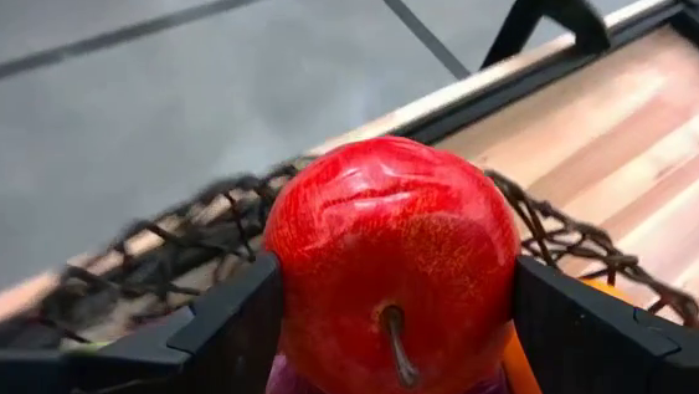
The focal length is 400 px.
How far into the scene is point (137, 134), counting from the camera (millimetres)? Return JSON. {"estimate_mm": 1343}
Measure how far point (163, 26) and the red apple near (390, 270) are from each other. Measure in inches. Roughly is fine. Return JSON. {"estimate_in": 71}
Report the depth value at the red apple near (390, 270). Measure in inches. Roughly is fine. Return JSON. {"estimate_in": 4}
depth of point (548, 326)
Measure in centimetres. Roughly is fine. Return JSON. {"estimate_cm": 8}
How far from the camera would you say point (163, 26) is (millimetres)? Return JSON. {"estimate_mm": 1597}
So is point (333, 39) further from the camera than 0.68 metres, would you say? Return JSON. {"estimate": true}
